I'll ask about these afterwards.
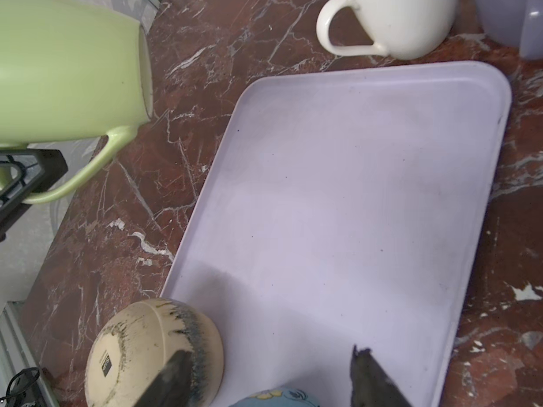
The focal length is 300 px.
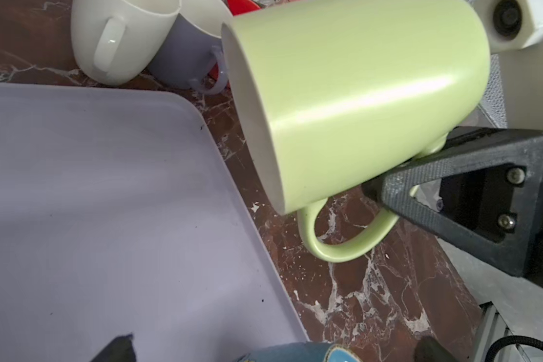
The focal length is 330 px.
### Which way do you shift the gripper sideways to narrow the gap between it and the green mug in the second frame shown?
Right

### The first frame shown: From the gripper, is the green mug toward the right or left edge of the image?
Left

